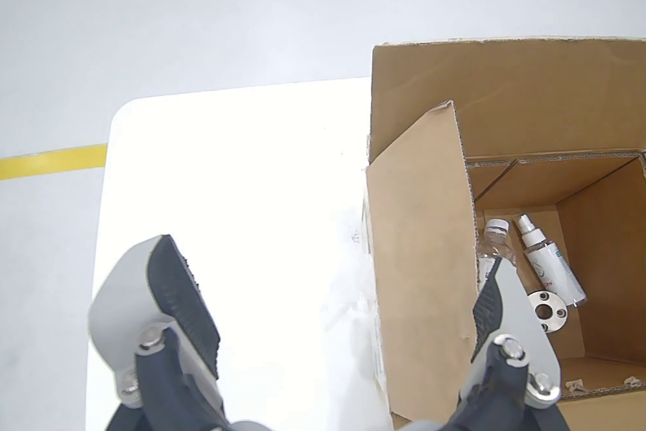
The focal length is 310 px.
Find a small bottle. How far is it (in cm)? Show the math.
Position in the image: (553, 271)
Endpoints: (521, 215), (573, 306)
Span in pixels = √((573 − 521)² + (306 − 215)²) = 105 px
True span ≈ 13.8 cm
Distance = focal length × true span ÷ span in pixels = 310 × 13.8 ÷ 105 = 40.7 cm
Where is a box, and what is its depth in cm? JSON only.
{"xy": [545, 128], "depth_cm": 28.3}
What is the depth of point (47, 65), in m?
1.264
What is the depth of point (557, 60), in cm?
22.3
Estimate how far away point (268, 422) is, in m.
0.414
